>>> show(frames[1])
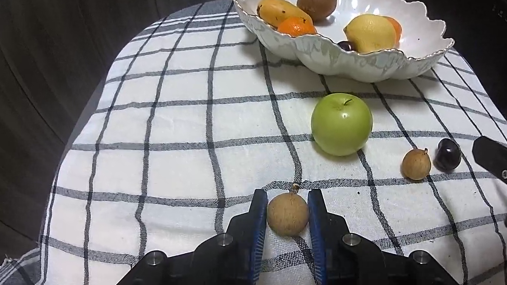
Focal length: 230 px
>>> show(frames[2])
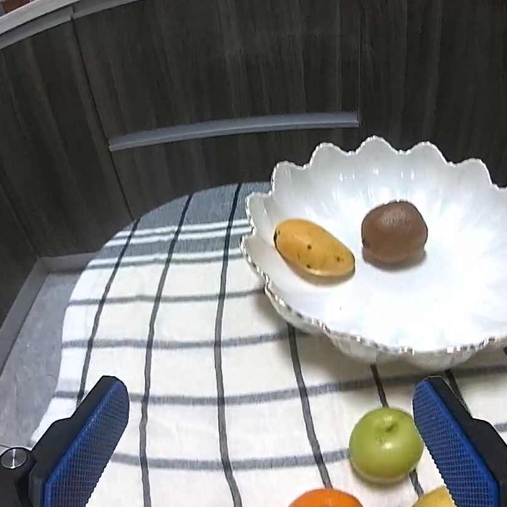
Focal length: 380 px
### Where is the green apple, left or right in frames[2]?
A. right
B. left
A

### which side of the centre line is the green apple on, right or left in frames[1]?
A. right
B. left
A

